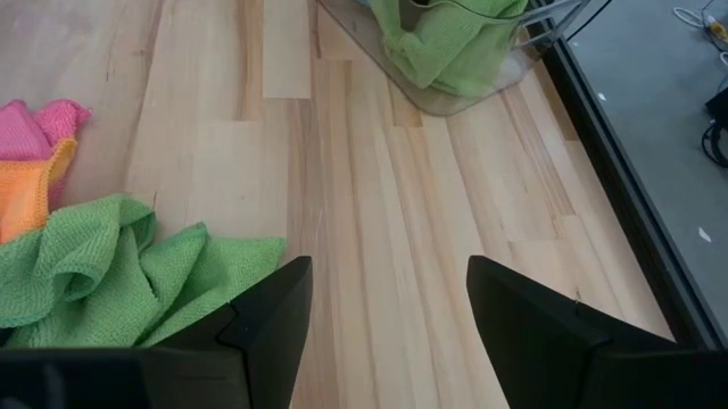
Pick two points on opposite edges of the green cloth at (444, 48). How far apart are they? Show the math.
Real span: about 11.3 cm
Endpoints: (385, 48), (509, 48)
Apparent span = 509 - 385 = 124 px
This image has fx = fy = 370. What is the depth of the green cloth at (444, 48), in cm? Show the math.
Depth = focal length * real span / apparent span = 370 * 11.3 / 124 = 33.7 cm
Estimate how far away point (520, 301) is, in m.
0.079
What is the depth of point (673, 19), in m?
2.060
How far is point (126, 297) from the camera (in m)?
0.186
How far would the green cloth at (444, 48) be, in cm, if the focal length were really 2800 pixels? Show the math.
Depth = focal length * real span / apparent span = 2800 * 11.3 / 124 = 255.2 cm
